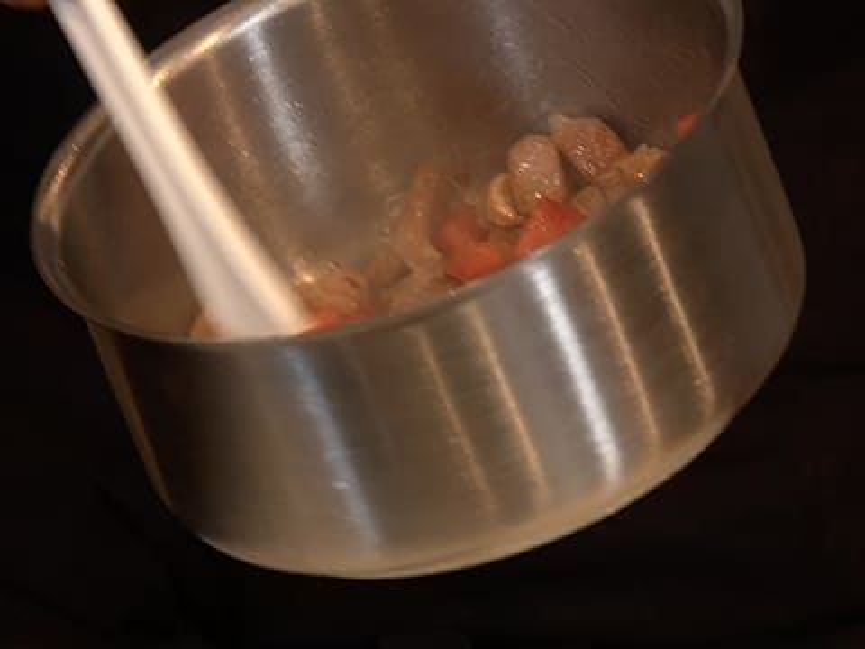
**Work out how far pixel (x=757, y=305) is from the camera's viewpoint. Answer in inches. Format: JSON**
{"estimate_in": 19.1}

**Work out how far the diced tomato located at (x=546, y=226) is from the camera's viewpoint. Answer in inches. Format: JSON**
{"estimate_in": 22.6}

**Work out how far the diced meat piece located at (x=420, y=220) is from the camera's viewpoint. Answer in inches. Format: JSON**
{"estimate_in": 24.3}

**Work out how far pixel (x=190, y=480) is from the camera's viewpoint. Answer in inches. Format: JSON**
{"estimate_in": 19.5}

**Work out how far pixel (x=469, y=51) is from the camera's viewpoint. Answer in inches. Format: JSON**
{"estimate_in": 24.2}

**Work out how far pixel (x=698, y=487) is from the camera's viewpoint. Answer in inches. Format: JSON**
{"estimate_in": 25.2}

